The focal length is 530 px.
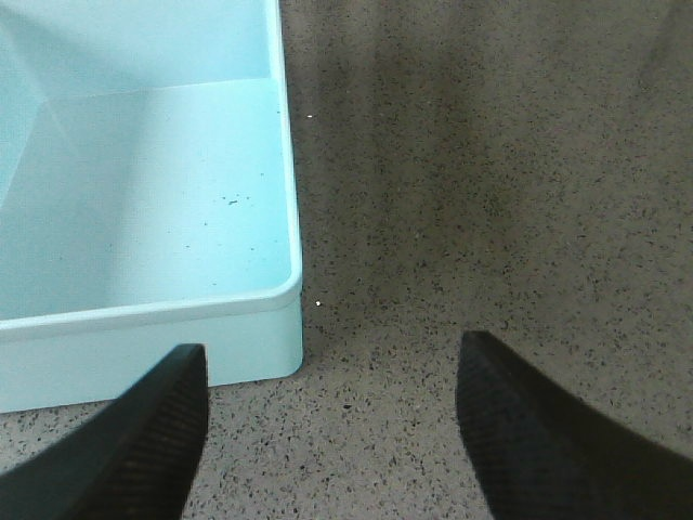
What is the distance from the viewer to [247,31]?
460 mm

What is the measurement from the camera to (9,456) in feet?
0.949

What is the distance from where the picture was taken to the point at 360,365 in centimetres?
31.5

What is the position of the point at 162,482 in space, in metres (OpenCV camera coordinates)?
(-0.030, 0.040, 0.086)

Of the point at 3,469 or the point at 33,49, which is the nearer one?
the point at 3,469

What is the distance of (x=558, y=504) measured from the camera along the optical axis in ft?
0.241

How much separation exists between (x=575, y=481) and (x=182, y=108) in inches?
18.11

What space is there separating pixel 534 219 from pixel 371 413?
0.182 m

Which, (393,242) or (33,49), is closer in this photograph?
(393,242)

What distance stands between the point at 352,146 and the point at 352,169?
2.6 centimetres

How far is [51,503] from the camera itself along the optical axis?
0.206 ft

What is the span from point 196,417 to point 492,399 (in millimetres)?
56

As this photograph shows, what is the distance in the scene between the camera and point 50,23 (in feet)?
1.436

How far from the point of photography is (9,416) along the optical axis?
0.995ft

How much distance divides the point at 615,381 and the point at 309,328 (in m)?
0.180

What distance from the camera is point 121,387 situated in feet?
0.947

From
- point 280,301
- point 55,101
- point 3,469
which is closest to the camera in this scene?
point 280,301

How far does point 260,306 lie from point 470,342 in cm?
13.6

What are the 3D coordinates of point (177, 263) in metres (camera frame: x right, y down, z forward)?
(-0.116, 0.019, 0.363)

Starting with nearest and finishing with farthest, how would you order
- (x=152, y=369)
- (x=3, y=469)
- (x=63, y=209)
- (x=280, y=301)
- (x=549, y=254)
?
(x=152, y=369)
(x=280, y=301)
(x=3, y=469)
(x=549, y=254)
(x=63, y=209)

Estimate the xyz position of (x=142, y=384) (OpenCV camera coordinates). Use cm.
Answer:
(-3.6, 2.6, 9.3)

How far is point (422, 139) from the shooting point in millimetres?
438

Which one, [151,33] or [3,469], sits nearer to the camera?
[3,469]
